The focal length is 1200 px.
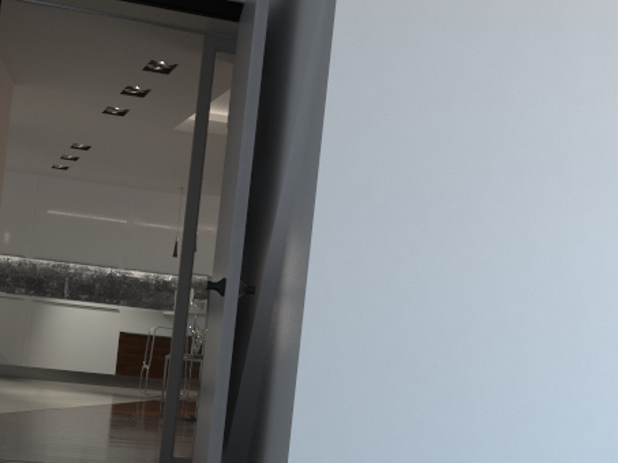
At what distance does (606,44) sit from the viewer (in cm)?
333

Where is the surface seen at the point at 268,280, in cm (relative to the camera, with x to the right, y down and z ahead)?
(-13, 16, 392)

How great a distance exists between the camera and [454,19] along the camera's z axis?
3.27 meters

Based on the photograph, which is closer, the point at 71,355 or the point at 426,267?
the point at 426,267

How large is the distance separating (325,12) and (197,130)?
349 cm

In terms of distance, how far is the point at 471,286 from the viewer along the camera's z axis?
3.22 meters

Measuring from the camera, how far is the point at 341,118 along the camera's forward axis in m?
3.20

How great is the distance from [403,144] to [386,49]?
253 mm

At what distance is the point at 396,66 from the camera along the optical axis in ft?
10.6

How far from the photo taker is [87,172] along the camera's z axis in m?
14.1

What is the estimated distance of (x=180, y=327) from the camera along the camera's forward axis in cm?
677

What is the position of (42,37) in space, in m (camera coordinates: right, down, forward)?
(-1.63, -1.18, 7.48)

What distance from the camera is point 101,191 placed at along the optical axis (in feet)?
49.6

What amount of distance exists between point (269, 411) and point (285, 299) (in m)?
0.38

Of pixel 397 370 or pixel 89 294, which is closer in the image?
pixel 397 370

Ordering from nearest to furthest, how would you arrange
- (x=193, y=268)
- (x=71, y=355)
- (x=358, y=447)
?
(x=358, y=447)
(x=193, y=268)
(x=71, y=355)

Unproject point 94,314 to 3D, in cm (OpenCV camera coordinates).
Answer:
(-262, 102, 1465)

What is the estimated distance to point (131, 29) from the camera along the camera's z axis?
7039 mm

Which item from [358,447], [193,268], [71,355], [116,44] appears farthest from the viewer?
[71,355]

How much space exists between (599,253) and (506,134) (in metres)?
0.41

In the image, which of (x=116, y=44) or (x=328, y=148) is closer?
(x=328, y=148)

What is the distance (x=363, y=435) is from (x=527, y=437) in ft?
1.48

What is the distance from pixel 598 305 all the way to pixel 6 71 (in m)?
6.24
